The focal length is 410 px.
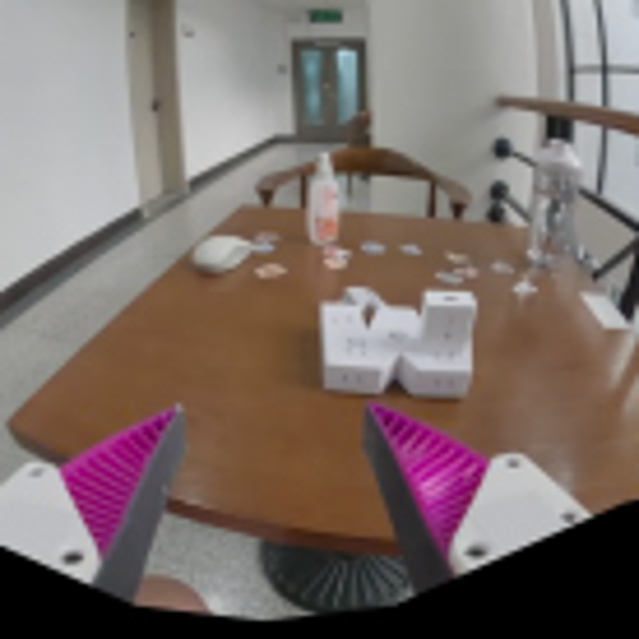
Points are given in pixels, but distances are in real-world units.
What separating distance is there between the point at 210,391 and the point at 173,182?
3864 millimetres

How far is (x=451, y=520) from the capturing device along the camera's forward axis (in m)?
0.087

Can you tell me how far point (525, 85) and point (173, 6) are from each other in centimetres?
331.3

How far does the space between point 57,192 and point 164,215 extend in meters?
1.232

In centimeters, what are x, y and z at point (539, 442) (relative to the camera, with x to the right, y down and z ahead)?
(19.4, 11.4, 30.2)

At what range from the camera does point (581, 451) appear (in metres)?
0.284

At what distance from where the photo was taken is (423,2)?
49.46 inches

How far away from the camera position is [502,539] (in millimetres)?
72

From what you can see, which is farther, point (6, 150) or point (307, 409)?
point (6, 150)

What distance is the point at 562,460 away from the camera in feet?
0.919

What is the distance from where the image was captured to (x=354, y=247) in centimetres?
66.6

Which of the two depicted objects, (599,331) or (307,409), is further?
(599,331)

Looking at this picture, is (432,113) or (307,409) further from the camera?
(432,113)

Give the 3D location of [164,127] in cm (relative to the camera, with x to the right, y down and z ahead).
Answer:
(-148.9, -184.8, 341.4)

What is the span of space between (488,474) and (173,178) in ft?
13.547

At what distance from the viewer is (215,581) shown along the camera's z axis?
2.655 feet

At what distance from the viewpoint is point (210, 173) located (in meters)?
4.369

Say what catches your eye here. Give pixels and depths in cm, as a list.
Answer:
- door [331, 90]: 650.1 cm
- brown wooden table [210, 386]: 36.5 cm
